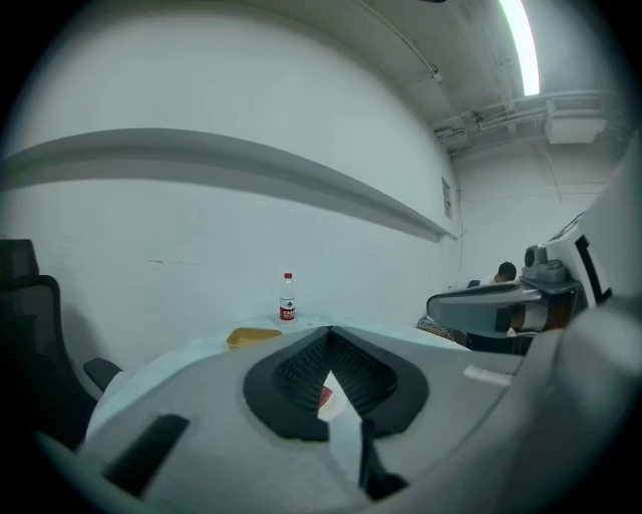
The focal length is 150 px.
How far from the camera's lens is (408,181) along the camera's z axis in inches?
44.88

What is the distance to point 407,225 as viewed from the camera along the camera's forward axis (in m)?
1.412

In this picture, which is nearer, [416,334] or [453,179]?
[416,334]

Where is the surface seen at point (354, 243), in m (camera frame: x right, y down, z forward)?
(0.208, -0.085, 1.017)

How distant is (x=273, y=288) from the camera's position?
2.412ft

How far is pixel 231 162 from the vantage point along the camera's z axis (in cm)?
61.2

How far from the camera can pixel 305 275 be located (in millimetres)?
828

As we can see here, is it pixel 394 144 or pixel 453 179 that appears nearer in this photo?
pixel 394 144

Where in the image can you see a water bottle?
[287, 298]

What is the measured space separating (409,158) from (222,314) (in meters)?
1.849

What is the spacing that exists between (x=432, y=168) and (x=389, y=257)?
4.624 ft

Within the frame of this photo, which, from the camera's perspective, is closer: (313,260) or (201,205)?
(201,205)

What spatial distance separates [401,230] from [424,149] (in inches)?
46.11

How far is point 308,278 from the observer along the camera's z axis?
0.838 meters

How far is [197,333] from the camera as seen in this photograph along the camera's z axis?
0.530 meters

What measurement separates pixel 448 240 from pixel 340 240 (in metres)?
2.337

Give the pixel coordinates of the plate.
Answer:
[339,404]

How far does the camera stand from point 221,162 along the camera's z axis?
0.587 meters

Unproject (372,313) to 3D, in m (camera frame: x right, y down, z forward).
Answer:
(0.385, 0.460, 1.130)
